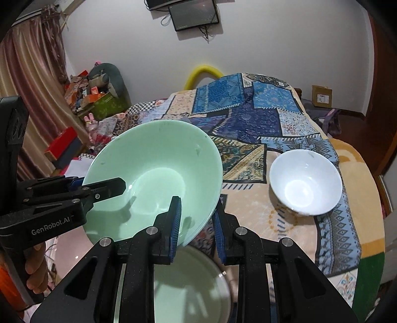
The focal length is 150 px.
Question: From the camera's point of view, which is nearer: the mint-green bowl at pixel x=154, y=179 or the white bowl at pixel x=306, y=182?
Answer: The mint-green bowl

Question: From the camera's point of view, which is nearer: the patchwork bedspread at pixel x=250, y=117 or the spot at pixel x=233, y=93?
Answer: The patchwork bedspread at pixel x=250, y=117

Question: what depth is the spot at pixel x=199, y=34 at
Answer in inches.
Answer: ~40.0 inches

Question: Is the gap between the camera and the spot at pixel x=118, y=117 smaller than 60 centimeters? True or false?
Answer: False

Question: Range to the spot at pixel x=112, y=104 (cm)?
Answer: ~140.8 centimeters

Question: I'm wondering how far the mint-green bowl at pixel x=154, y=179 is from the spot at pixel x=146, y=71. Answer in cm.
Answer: ~162.6 centimeters

